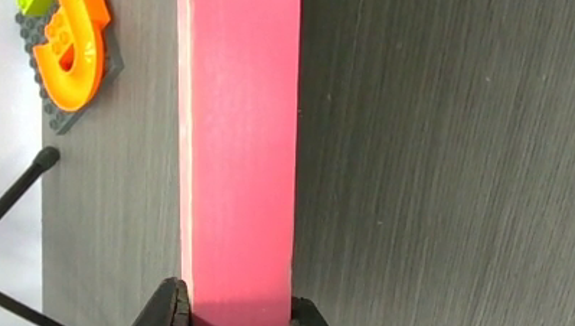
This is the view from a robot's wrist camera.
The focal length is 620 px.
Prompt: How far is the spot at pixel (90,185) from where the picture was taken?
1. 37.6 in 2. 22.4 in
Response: 2

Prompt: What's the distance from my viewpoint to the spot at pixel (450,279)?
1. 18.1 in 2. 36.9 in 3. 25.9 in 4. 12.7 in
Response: 4

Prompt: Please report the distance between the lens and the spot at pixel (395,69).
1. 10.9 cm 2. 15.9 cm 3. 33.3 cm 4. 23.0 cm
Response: 3

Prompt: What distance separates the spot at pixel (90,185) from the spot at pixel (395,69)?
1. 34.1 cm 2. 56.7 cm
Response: 1

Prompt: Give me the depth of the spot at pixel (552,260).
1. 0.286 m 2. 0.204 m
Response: 1

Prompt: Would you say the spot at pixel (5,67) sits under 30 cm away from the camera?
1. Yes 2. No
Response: 2

